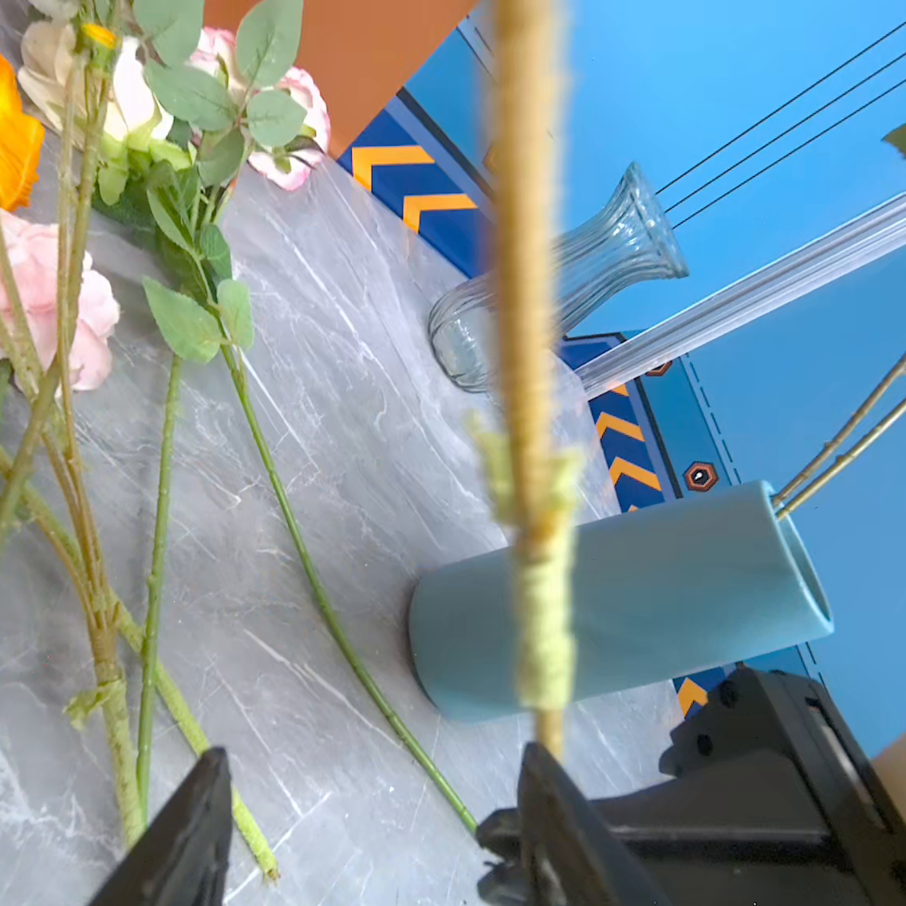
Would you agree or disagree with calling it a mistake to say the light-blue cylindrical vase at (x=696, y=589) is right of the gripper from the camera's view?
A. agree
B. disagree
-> B
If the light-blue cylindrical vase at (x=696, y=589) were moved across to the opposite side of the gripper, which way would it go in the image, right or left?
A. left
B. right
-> A
